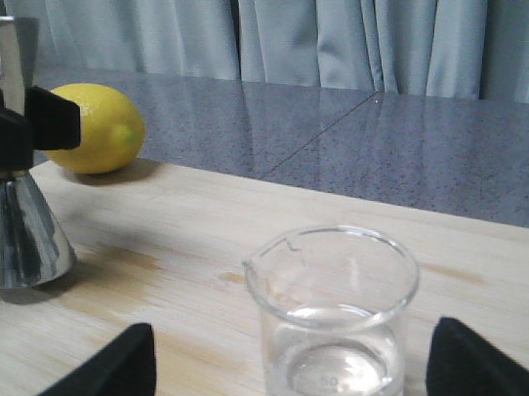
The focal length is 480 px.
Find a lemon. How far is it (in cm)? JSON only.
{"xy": [111, 122], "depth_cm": 32.1}
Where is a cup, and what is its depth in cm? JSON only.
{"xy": [332, 288], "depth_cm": 15.3}
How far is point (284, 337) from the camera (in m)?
0.144
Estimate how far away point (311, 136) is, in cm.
46.4
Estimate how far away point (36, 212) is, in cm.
21.6
